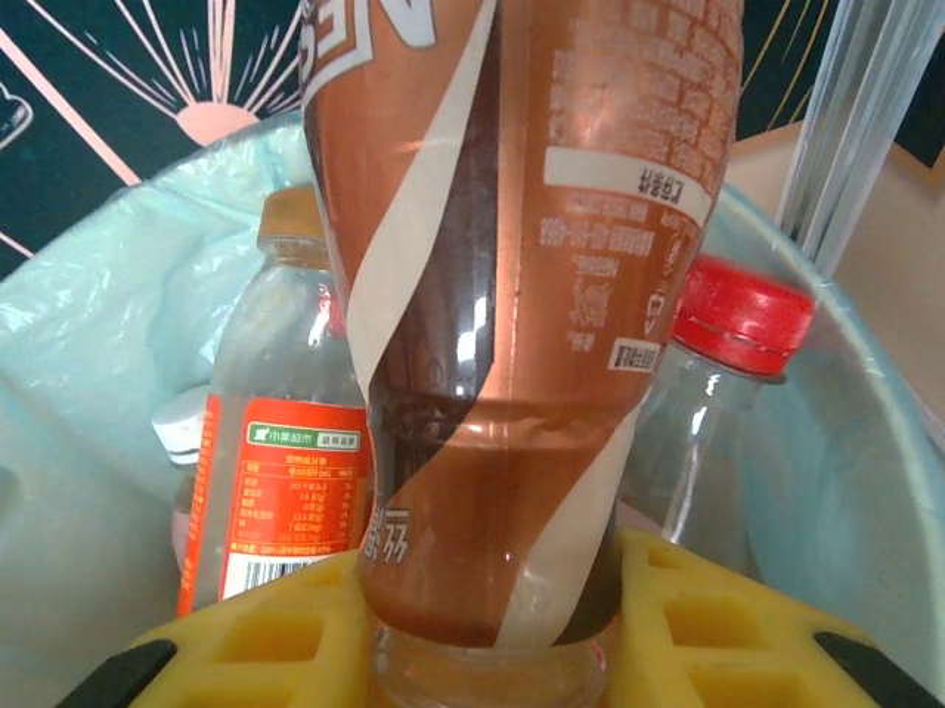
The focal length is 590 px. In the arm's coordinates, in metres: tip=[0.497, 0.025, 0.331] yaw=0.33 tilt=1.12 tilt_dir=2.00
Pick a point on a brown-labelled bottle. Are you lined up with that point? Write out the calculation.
Brown-labelled bottle: pixel (517, 295)
Where the gripper would land if it went straight down: (484, 575)
Offset right in the image ≈ 0.013 m
Offset up in the image ≈ 0.013 m
Image right, in the arm's axes = (cos(yaw), sin(yaw)) = (cos(0.33), sin(0.33)) = (0.946, 0.324)
Image up, in the arm's axes = (-sin(yaw), cos(yaw)) = (-0.324, 0.946)
Move = offset right × image right + offset up × image up = 0.013 × (0.946, 0.324) + 0.013 × (-0.324, 0.946) = (0.008, 0.017) m
Target = tip + move = (0.497, 0.025) + (0.008, 0.017) = (0.505, 0.042) m
Distance to move = √(0.008² + 0.017²) = 0.019 m
Lined up (within 0.02 m)? 0.019 < 0.02, so yes
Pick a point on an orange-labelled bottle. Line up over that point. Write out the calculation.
Orange-labelled bottle: pixel (281, 457)
Where the gripper would land if it went straight down: (484, 575)
Offset right in the image ≈ -0.074 m
Offset up in the image ≈ 0.056 m
Image right, in the arm's axes = (cos(yaw), sin(yaw)) = (cos(0.33), sin(0.33)) = (0.946, 0.324)
Image up, in the arm's axes = (-sin(yaw), cos(yaw)) = (-0.324, 0.946)
Move = offset right × image right + offset up × image up = -0.074 × (0.946, 0.324) + 0.056 × (-0.324, 0.946) = (-0.088, 0.029) m
Target = tip + move = (0.497, 0.025) + (-0.088, 0.029) = (0.409, 0.054) m
Distance to move = √((-0.088)² + 0.029²) = 0.093 m
Lined up before the move (within 0.02 m)? 0.093 ≥ 0.02, so no
